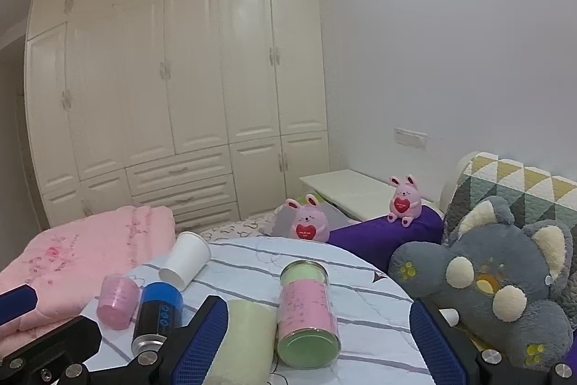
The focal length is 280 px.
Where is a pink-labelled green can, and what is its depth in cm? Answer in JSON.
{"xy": [308, 342], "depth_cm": 27.1}
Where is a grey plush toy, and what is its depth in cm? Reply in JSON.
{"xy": [500, 273], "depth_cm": 62.1}
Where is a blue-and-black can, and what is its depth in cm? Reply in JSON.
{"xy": [160, 309], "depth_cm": 30.4}
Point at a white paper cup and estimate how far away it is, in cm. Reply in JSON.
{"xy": [188, 257], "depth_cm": 43.6}
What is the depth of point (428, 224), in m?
0.930
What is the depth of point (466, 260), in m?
0.719
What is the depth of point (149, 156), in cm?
169.1
